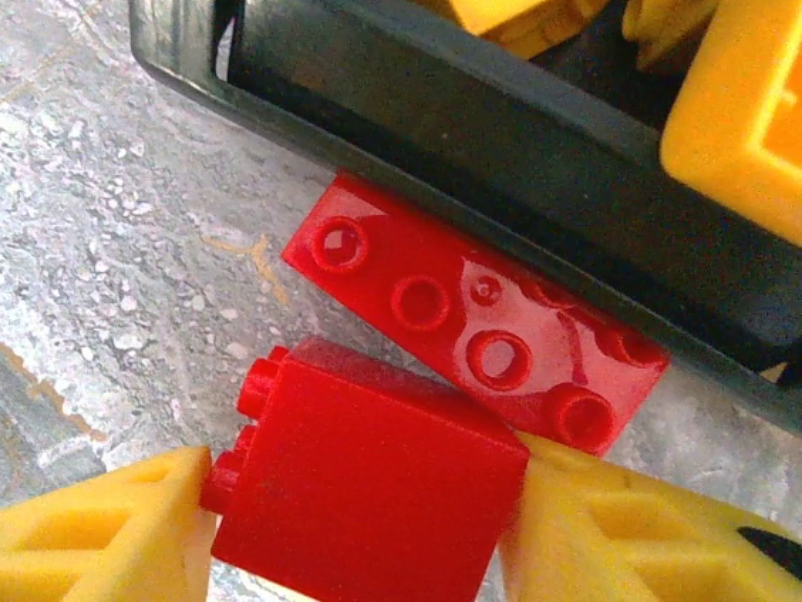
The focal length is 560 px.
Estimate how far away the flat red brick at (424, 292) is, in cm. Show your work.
Real span ≈ 6.2 cm
Edges: (303, 223), (633, 412)
Span in pixels = √((633 − 303)² + (412 − 223)²) = 380 px
Distance = focal length × real span ÷ span in pixels = 560 × 6.2 ÷ 380 = 9.1 cm
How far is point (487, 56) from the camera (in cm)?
6.8
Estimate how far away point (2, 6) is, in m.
0.118
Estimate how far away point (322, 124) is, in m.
0.082
